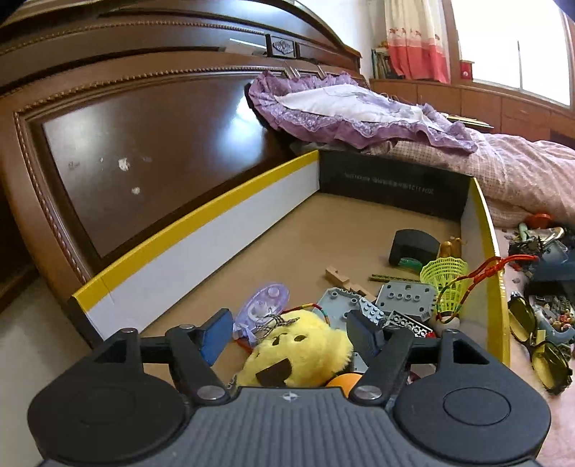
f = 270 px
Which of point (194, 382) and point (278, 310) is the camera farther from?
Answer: point (278, 310)
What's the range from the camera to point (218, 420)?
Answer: 5.0 centimetres
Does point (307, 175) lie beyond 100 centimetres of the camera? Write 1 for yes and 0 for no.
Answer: 0
